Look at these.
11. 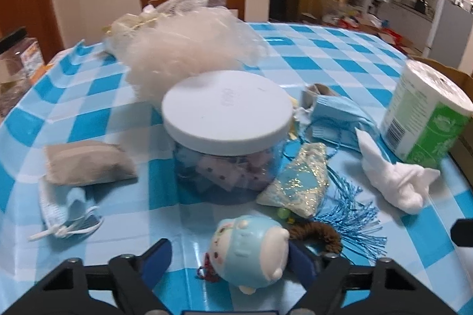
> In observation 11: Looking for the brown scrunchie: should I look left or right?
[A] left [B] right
[B]
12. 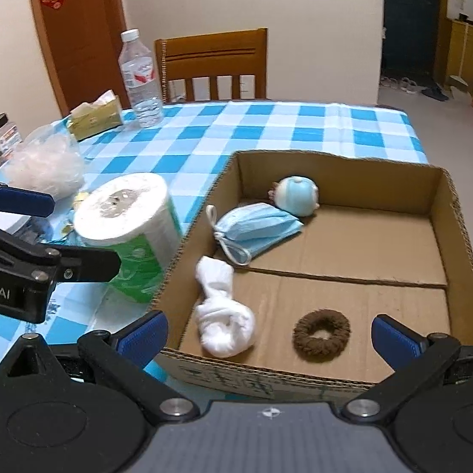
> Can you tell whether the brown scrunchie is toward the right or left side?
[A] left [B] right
[B]
